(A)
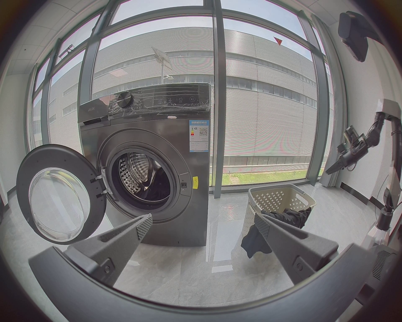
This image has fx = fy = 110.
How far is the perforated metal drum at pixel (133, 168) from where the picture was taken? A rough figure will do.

61 centimeters

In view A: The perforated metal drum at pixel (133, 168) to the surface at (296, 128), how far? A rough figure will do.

167 centimeters

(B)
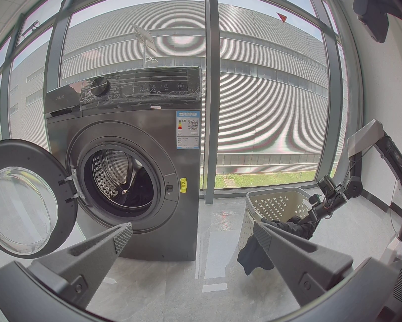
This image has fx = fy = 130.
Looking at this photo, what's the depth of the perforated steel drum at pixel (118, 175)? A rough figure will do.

65 centimeters

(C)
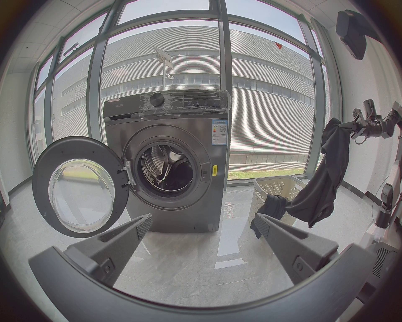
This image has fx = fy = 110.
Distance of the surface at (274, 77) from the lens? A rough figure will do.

90 centimeters

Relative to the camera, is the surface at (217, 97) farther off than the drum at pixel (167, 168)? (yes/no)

no

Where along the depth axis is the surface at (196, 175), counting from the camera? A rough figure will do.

52 centimeters

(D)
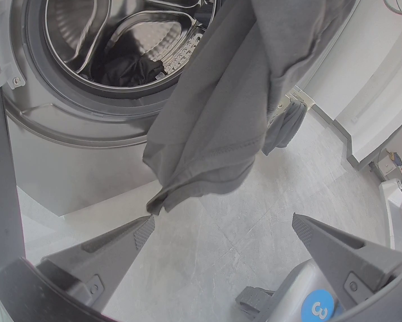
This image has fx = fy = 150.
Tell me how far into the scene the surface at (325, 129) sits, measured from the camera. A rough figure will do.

153 centimeters

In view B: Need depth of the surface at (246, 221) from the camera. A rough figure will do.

59 centimeters

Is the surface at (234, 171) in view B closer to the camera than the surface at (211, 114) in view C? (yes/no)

no

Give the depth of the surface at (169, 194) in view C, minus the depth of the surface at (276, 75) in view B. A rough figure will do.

-31 centimeters

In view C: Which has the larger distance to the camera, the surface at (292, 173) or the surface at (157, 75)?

the surface at (292, 173)

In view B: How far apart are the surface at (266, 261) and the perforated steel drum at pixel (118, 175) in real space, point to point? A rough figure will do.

83 centimeters

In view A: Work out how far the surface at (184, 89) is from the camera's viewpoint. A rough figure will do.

31 centimeters

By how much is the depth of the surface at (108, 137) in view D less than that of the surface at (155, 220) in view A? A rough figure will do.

24 centimeters

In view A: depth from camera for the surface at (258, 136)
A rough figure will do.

102 centimeters

